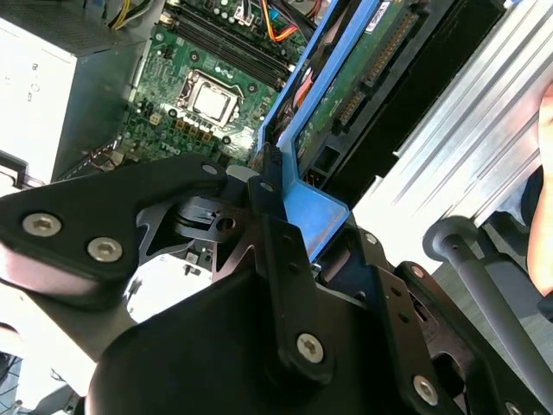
Comparing the spot at (289,133) with the spot at (52,145), the nearer to the camera is the spot at (289,133).
From the viewpoint of this photo, the spot at (301,154) is 14.2 cm away.
Between the spot at (298,322) and the spot at (348,124), the one lying at greater depth is the spot at (348,124).
Measured from the camera, the spot at (286,318) is 6.6 cm away.
The spot at (534,41) has a depth from the camera of 39.1 cm.
A string stretched from the spot at (52,145) to the spot at (348,124) would measure 29.3 cm.
